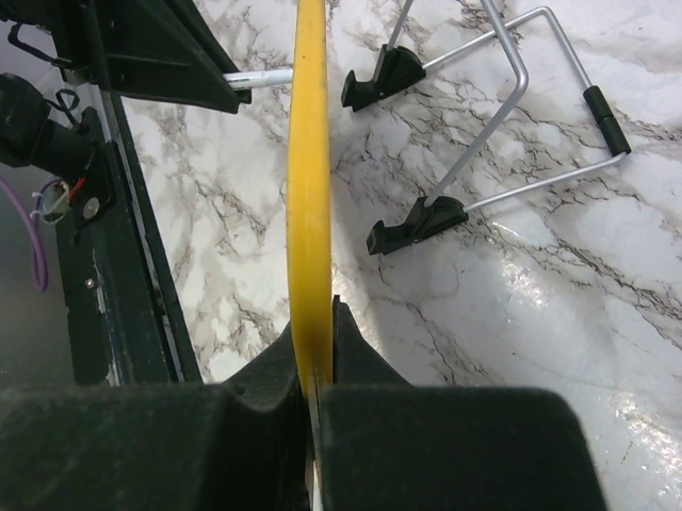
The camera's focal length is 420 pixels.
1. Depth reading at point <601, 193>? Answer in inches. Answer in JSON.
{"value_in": 10.5}
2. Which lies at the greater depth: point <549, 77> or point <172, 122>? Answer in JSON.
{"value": "point <172, 122>"}
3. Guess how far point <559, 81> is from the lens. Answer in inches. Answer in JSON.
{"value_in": 11.8}
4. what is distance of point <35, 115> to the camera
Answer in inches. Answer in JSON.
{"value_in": 18.6}
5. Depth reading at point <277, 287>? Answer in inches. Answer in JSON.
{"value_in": 14.3}
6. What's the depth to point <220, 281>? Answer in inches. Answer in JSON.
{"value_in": 15.6}
